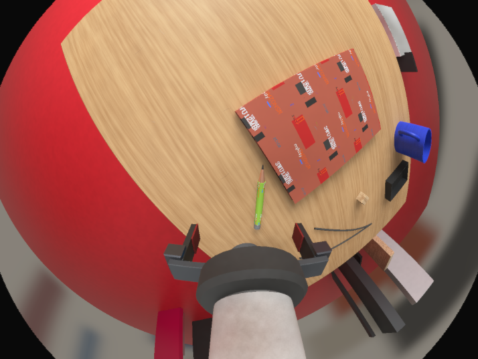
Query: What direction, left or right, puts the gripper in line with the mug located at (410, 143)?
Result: From what I can see, right.
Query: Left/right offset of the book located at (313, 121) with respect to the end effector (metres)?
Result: 0.093 metres right or so.
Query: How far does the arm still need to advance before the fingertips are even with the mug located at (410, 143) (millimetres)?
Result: Around 79 millimetres to go.
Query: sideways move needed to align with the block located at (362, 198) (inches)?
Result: Best guess: 9.9 inches right.
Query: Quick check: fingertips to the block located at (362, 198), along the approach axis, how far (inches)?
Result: The block located at (362, 198) is 4.1 inches ahead.
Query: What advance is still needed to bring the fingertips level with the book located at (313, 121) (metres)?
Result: About 0.074 metres.
